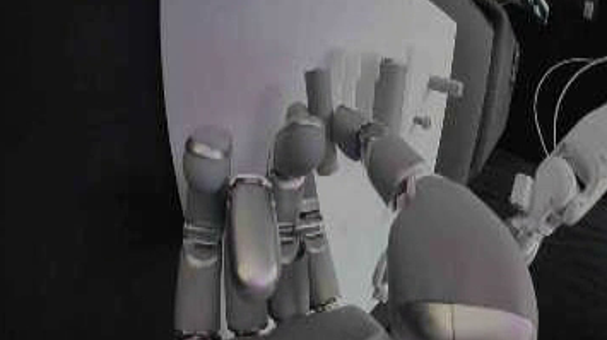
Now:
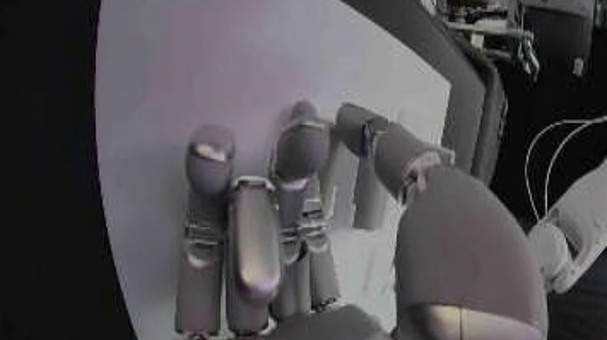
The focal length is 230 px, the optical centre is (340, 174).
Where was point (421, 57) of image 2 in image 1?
[427, 0]
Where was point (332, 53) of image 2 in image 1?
[349, 0]
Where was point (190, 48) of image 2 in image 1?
[234, 2]
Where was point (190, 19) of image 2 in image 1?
out of view
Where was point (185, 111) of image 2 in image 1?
[233, 54]
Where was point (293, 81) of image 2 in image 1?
[318, 24]
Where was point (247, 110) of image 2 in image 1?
[282, 50]
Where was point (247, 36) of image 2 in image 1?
out of view
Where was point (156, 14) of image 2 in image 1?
out of view
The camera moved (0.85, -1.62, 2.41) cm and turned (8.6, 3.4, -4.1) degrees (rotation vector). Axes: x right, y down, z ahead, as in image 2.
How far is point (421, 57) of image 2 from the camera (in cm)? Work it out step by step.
Match in image 1: (427, 0)
Lens distortion: too large to triangulate
Depth ≈ 23.2 cm
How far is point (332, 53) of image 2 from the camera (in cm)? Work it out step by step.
Match in image 1: (349, 0)
Lens distortion: too large to triangulate
Depth ≈ 14.1 cm
